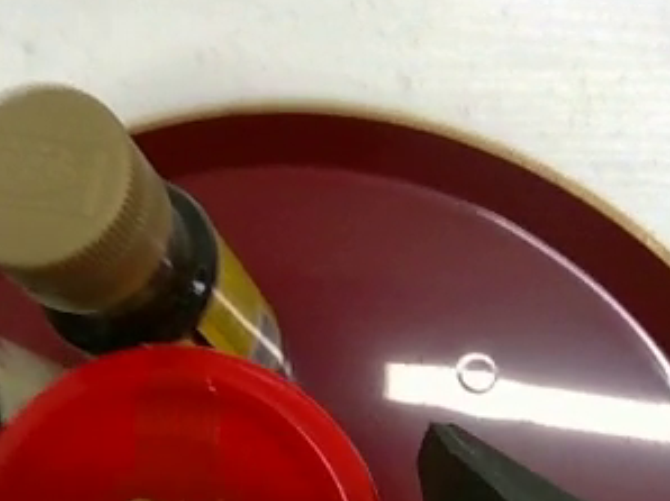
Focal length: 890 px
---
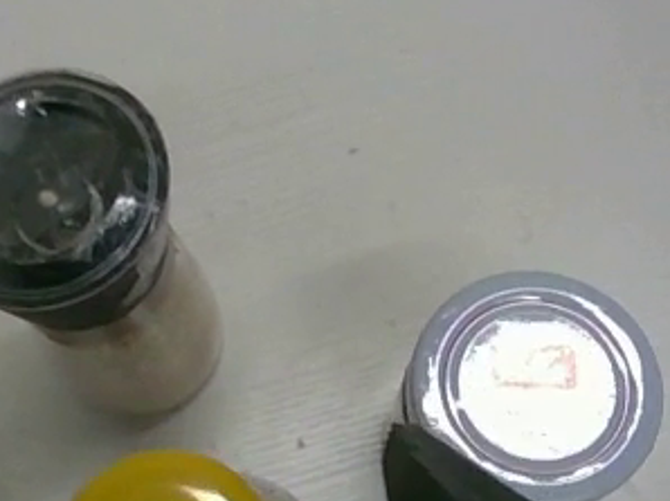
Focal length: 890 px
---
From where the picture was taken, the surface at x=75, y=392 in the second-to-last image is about 130 millimeters away.
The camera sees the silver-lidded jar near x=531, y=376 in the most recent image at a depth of 227 millimeters.
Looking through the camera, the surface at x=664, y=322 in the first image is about 258 millimeters away.
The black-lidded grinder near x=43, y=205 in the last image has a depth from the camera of 202 millimeters.
